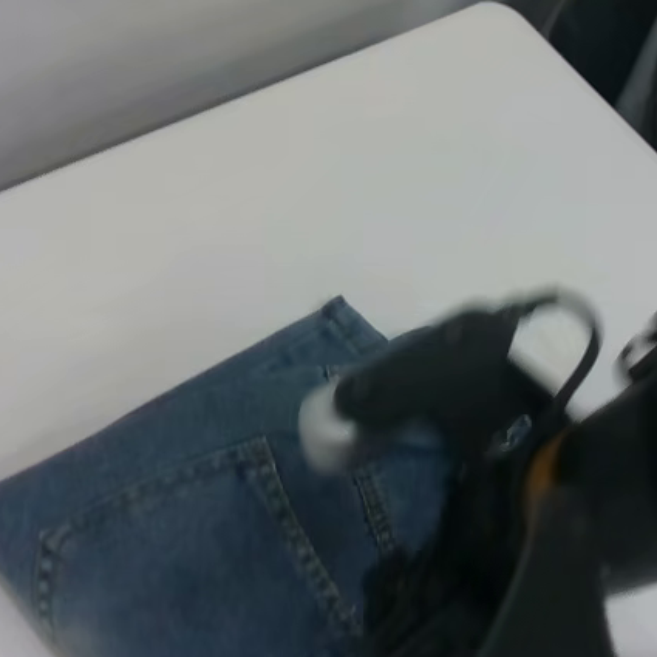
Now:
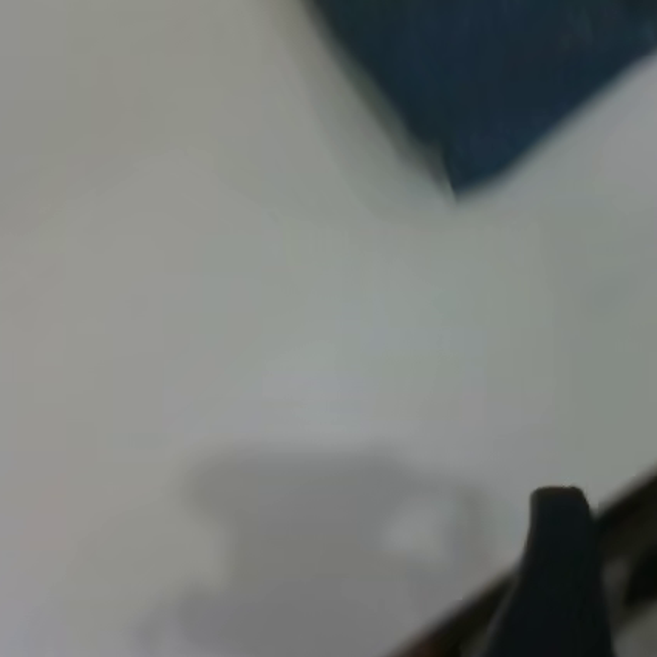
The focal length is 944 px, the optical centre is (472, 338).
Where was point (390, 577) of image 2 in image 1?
out of view
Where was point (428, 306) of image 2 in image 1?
out of view
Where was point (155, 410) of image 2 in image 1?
out of view
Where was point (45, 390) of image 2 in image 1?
out of view
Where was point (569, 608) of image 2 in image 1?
on the gripper
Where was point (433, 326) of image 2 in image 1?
out of view
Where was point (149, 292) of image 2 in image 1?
out of view
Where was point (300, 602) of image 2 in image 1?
out of view
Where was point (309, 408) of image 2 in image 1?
out of view
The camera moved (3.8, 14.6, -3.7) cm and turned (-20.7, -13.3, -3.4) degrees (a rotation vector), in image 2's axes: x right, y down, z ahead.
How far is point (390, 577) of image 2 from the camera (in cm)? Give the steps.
Match in image 1: out of view, so can't triangulate
Estimated depth ~ 44.2 cm
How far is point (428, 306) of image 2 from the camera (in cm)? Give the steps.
Match in image 1: out of view, so can't triangulate
Estimated depth ~ 46.9 cm
